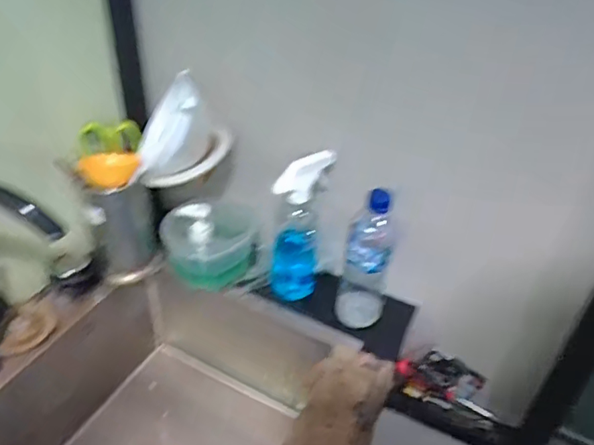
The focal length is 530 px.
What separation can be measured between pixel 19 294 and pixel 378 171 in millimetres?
581

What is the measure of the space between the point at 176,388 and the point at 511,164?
2.349 ft

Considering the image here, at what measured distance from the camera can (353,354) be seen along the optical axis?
0.74 m

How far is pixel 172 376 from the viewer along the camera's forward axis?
997 millimetres

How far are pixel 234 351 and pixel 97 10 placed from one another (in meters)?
0.55

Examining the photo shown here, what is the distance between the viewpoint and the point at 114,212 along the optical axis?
76.5 centimetres

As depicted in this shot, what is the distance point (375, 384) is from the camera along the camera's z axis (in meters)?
0.71

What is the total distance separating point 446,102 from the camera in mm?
609

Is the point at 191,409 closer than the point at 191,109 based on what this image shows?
No

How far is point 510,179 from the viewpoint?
2.656 ft

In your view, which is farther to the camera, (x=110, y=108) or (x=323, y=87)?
(x=110, y=108)

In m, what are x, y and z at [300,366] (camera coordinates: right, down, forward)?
(0.006, 0.220, 0.811)

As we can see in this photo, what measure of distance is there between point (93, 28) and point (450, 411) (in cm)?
81.1

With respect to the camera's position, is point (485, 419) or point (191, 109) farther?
point (485, 419)

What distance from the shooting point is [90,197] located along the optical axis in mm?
742

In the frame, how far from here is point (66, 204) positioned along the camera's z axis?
2.454 feet

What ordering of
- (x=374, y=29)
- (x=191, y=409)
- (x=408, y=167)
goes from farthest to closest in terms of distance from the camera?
(x=191, y=409) > (x=408, y=167) > (x=374, y=29)

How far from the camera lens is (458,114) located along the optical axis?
25.40 inches

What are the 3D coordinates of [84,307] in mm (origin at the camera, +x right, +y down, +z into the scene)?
(-323, 129, 803)

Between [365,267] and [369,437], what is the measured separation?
0.21 metres

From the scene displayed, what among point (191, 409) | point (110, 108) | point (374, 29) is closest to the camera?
point (374, 29)

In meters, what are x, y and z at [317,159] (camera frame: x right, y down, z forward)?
(0.027, -0.085, 0.708)

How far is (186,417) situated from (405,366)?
17.47 inches
